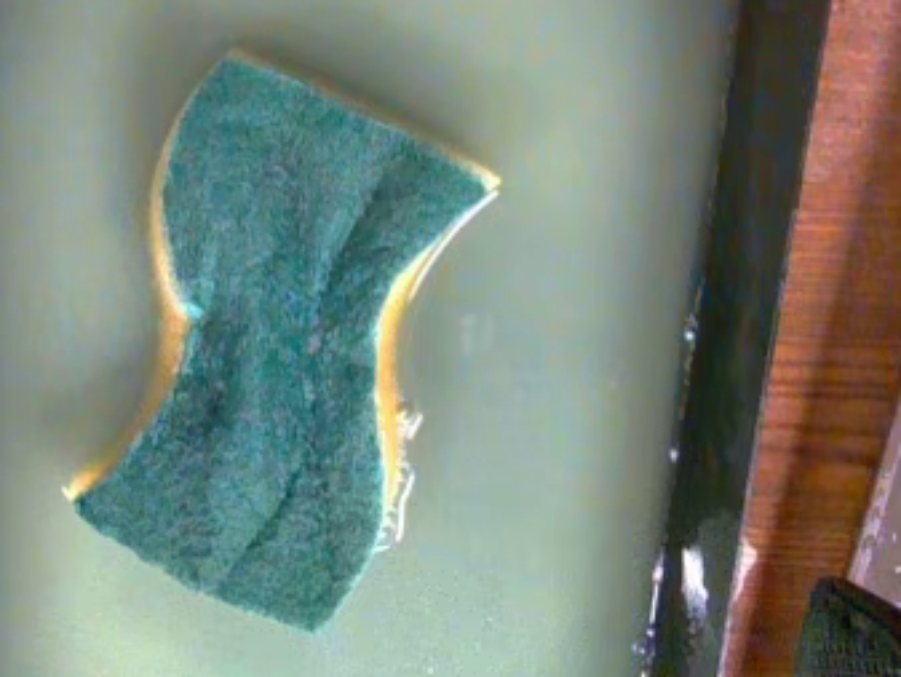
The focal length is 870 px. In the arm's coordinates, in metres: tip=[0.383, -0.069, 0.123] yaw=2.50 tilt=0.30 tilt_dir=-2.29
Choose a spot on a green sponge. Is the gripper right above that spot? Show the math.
Green sponge: pixel (282, 338)
Spot straight below the gripper: (363, 405)
Error right in the image ≈ -0.019 m
Error up in the image ≈ 0.015 m
Image right, in the arm's axes = (cos(yaw), sin(yaw)) = (cos(2.50), sin(2.50)) = (-0.801, 0.598)
Image up, in the arm's axes = (-sin(yaw), cos(yaw)) = (-0.598, -0.801)
Move = error right × image right + error up × image up = -0.019 × (-0.801, 0.598) + 0.015 × (-0.598, -0.801) = (0.006, -0.023) m
Target = tip + move = (0.383, -0.069) + (0.006, -0.023) = (0.389, -0.092) m
Length of the move = √(0.006² + (-0.023)²) = 0.024 m
Lined up (within 0.02 m)? 0.024 ≥ 0.02, so no
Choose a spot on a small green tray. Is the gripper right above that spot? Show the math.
Small green tray: pixel (736, 244)
Spot straight below the gripper: (363, 405)
Error right in the image ≈ 0.087 m
Error up in the image ≈ 0.036 m
Image right, in the arm's axes = (cos(yaw), sin(yaw)) = (cos(2.50), sin(2.50)) = (-0.801, 0.598)
Image up, in the arm's axes = (-sin(yaw), cos(yaw)) = (-0.598, -0.801)
Move = error right × image right + error up × image up = 0.087 × (-0.801, 0.598) + 0.036 × (-0.598, -0.801) = (-0.091, 0.023) m
Target = tip + move = (0.383, -0.069) + (-0.091, 0.023) = (0.292, -0.046) m
Length of the move = √((-0.091)² + 0.023²) = 0.094 m
Lined up (within 0.02 m)? 0.094 ≥ 0.02, so no
